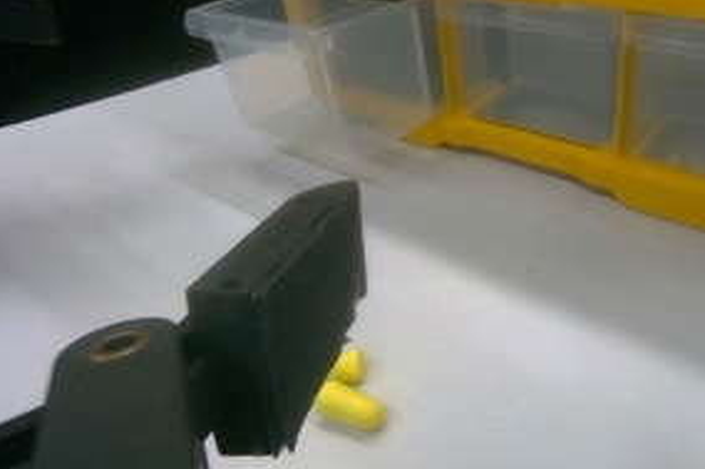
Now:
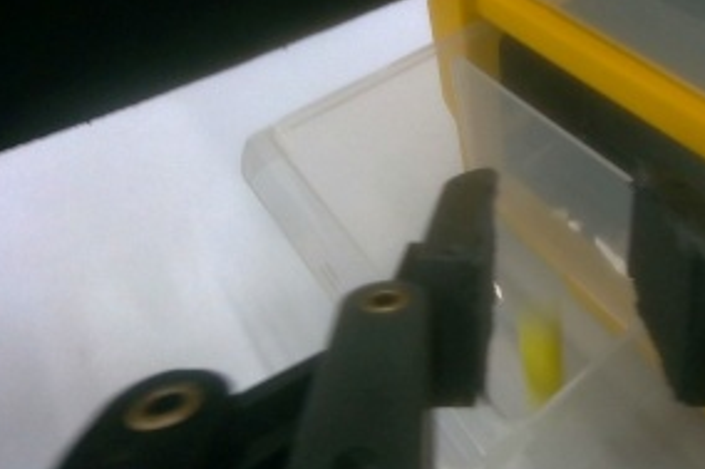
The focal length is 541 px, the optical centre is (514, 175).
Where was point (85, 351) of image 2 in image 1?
[56, 201]
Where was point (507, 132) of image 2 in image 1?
[326, 20]
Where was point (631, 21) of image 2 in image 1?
out of view
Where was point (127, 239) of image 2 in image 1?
[73, 160]
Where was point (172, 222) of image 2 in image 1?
[107, 150]
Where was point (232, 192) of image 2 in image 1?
[150, 133]
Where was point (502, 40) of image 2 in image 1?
out of view
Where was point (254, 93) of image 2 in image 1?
[157, 97]
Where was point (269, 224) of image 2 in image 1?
[181, 140]
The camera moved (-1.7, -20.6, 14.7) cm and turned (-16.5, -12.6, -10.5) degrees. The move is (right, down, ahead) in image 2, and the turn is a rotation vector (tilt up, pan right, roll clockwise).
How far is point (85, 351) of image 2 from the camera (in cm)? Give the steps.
In image 1: (56, 201)
Lens distortion: small
Corrected for the turn = (56, 201) rotated by (16.5, 12.6, 10.5) degrees = (231, -16)
Parallax in y = -16 - 351 = -367 px
Pixels from centre = -16 - 175 = -191 px
Depth = (focal length * move down - pixels from centre * move ahead) / parallax = (541 * (-20.6) - (-191) * 14.7) / (-367) = (-11144.6 - (-2807.7)) / (-367) = -8336.9 / (-367) = 22.7 cm
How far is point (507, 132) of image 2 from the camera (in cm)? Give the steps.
In image 1: (326, 20)
Lens distortion: small
Corrected for the turn = (326, 20) rotated by (16.5, 12.6, 10.5) degrees = (484, -182)
Parallax in y = -182 - 132 = -314 px
Pixels from centre = -182 - 175 = -357 px
Depth = (focal length * move down - pixels from centre * move ahead) / parallax = (541 * (-20.6) - (-357) * 14.7) / (-314) = (-11144.6 - (-5247.9)) / (-314) = -5896.7 / (-314) = 18.8 cm
